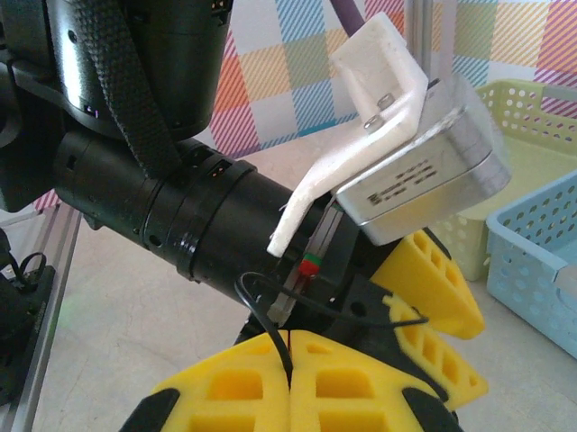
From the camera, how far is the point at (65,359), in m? Around 0.346 meters.
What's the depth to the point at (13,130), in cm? Around 13.4 centimeters.
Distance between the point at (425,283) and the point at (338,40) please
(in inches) Around 25.3 inches.
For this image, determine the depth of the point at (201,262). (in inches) Around 5.4 inches.
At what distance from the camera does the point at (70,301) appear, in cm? Around 41.5 centimeters.
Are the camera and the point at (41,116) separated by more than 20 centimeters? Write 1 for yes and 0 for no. 0
